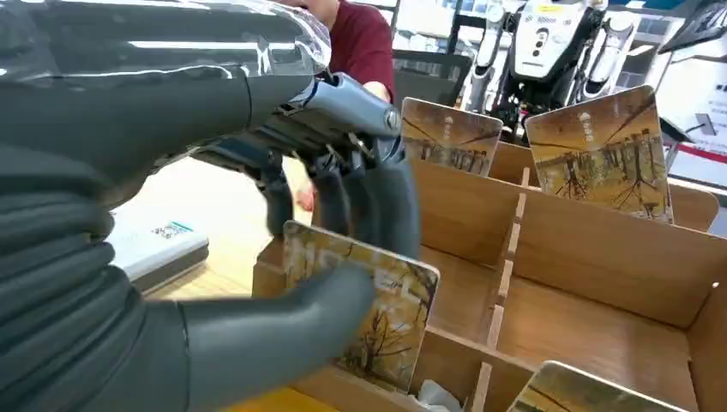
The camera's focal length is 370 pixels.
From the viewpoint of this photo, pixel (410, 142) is 8.8 in away.
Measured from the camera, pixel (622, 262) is 7.9 in away.
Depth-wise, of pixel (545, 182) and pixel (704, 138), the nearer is pixel (545, 182).
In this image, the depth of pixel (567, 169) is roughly 7.7 in.
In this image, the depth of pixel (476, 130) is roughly 7.9 in.
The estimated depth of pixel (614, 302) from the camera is 8.3 in.
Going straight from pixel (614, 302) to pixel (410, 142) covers 6.0 in.
